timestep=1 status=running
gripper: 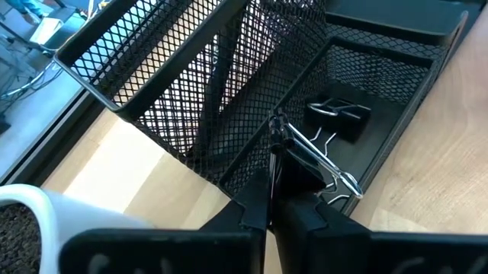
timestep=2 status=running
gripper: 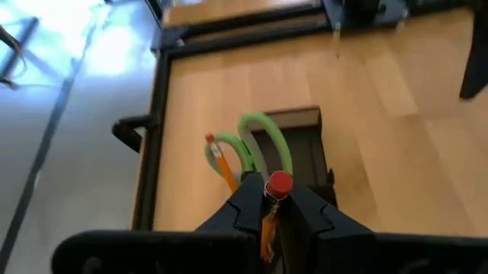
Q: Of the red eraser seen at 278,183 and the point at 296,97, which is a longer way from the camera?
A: The point at 296,97
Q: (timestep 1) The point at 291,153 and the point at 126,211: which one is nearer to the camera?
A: The point at 291,153
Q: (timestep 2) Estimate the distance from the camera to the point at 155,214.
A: 338 mm
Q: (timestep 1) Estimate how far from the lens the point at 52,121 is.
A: 216 mm
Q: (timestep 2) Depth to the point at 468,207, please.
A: 280 mm
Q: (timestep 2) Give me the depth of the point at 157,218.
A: 336 mm
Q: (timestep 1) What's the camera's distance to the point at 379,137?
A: 131 mm
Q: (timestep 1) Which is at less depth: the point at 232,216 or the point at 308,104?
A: The point at 232,216
